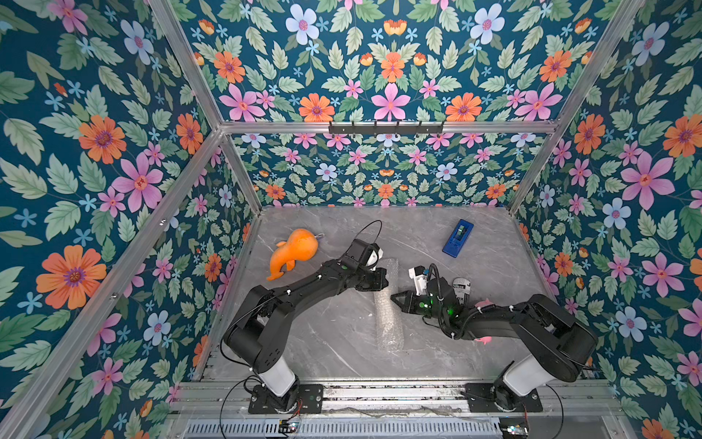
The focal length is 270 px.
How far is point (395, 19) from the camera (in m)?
0.716
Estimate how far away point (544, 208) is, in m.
1.061
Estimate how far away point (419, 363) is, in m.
0.817
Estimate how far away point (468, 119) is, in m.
0.951
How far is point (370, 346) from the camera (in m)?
0.843
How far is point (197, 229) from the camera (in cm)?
87.7
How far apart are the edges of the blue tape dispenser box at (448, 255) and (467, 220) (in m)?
0.167
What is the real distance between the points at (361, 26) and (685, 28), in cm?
73.5
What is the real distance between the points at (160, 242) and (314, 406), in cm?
61.3
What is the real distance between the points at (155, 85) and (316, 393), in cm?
93.2
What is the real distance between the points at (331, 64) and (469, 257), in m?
0.829
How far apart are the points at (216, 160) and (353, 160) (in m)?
0.499
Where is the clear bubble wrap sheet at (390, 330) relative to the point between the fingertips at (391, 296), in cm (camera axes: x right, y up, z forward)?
-0.7, -8.6, -6.2
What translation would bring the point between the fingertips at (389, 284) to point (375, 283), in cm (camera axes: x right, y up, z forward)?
-4.7, 2.1, -8.9
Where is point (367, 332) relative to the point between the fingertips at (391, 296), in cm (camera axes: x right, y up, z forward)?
-7.8, -11.7, 0.1
